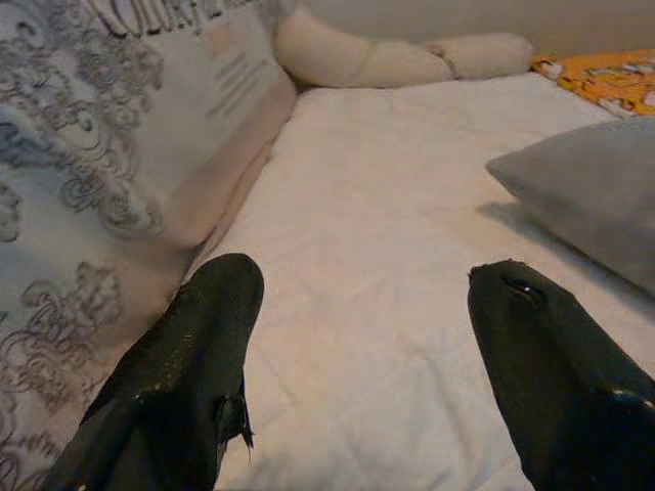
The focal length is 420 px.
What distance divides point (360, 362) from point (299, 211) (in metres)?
0.31

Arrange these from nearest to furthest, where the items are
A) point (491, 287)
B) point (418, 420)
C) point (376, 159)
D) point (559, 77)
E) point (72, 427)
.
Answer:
point (491, 287), point (72, 427), point (418, 420), point (376, 159), point (559, 77)

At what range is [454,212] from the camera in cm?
62.1

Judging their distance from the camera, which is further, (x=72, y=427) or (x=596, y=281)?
(x=596, y=281)

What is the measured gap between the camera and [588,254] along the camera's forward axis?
0.48 meters

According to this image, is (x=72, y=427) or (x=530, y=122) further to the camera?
(x=530, y=122)

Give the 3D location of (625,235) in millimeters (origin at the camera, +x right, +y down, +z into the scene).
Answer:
(290, -13, 413)

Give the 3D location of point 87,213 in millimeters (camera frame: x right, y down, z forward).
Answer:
(-219, -33, 386)

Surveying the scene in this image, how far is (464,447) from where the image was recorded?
356 millimetres

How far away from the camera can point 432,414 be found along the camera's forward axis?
37.1 cm

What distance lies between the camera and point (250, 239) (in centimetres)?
59.7

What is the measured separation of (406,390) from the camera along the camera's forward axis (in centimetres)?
38.5

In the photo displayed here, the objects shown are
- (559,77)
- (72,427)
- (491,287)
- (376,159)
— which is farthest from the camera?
(559,77)

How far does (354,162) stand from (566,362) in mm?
751

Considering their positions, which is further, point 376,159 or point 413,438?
point 376,159

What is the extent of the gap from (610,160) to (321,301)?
0.34 metres

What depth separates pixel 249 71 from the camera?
35.47 inches

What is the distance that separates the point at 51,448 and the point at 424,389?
0.946ft

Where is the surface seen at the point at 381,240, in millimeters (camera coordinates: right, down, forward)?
(70, -11, 570)

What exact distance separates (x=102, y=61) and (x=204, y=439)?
49.9 cm

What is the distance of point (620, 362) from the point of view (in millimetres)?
63

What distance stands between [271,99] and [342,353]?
75.4 centimetres

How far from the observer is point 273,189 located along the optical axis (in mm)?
724
